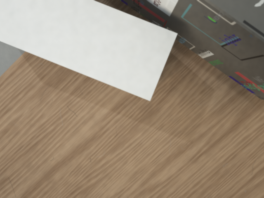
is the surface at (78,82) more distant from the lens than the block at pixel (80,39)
Yes
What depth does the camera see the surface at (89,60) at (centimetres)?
Approx. 15.5 cm
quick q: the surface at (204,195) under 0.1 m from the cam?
No
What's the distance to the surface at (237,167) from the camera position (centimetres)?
Approx. 22.2 cm
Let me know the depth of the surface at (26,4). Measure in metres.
Approx. 0.154 m
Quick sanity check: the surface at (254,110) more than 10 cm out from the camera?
Yes
